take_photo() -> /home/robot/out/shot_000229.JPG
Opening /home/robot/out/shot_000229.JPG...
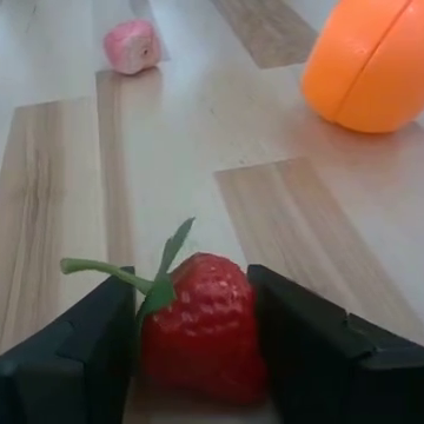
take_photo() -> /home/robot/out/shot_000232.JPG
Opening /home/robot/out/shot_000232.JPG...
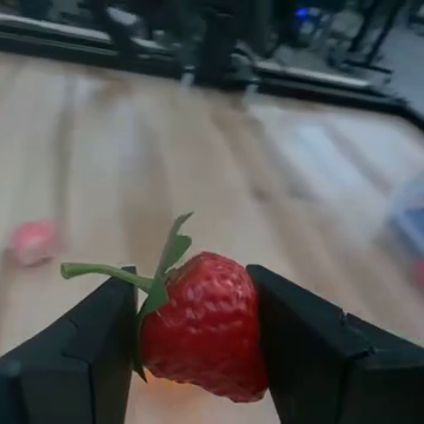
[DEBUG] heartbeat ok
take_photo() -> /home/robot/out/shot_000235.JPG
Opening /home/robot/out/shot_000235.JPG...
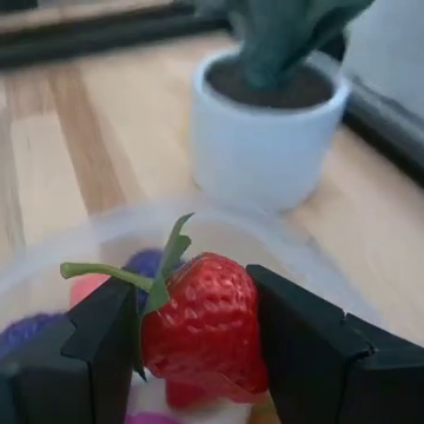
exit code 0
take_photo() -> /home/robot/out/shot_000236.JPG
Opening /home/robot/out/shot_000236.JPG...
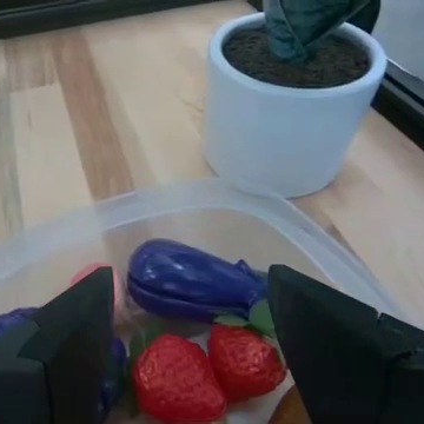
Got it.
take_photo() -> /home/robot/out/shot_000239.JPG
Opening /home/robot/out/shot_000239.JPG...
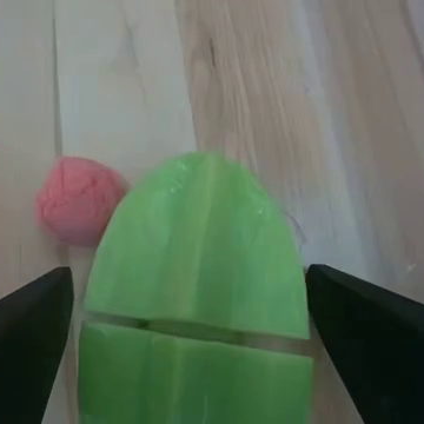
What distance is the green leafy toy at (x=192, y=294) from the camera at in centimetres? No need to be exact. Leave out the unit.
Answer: 8
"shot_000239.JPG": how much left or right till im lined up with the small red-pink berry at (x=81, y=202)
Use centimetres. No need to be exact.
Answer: left by 3
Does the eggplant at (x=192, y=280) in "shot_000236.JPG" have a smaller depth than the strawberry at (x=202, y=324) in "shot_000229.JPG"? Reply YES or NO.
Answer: NO
